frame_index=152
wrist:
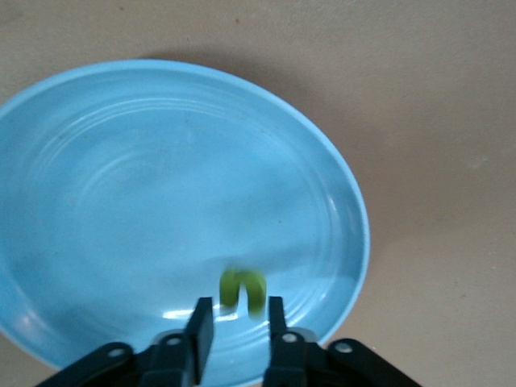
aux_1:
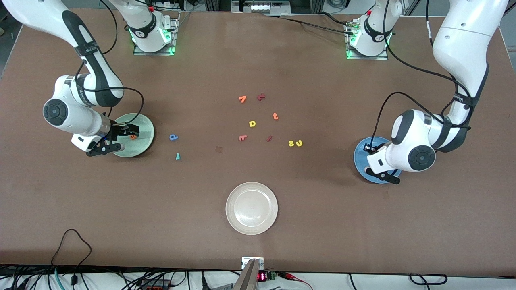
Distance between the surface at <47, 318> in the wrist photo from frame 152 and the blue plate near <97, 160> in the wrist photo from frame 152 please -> 99 mm
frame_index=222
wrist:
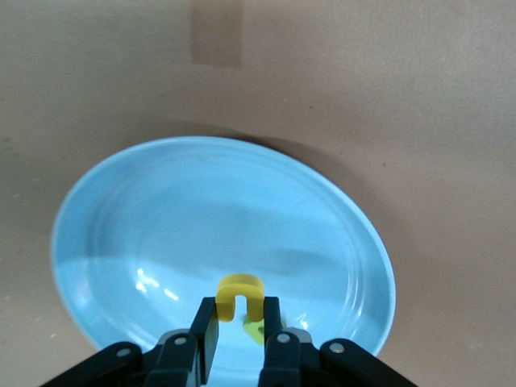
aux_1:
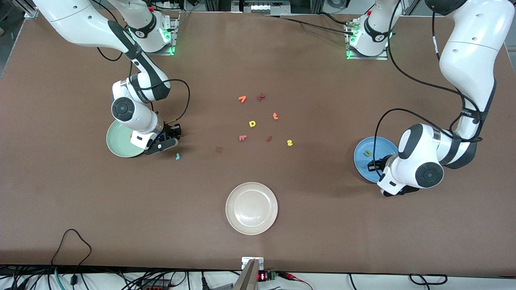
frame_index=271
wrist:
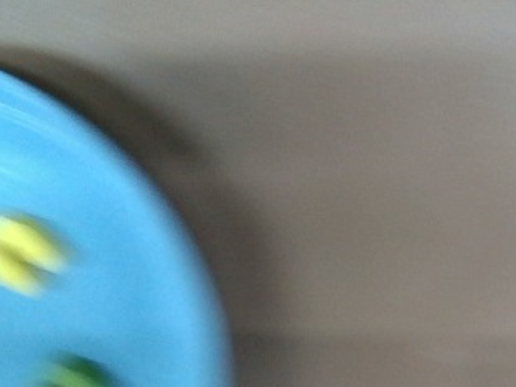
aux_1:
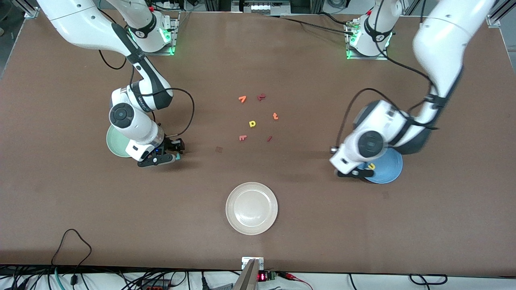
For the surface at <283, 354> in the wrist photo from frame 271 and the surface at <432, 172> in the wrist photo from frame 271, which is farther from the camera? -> the surface at <283, 354> in the wrist photo from frame 271
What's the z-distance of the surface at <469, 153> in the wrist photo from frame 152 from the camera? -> 167 mm
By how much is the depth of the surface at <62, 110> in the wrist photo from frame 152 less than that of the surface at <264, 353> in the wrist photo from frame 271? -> 101 mm
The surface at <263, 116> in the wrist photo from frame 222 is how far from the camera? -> 151 mm
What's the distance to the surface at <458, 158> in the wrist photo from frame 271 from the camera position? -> 193 mm
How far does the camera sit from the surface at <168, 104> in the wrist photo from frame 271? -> 214 mm
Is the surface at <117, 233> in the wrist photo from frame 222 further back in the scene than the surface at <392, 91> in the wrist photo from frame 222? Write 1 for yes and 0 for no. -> 1
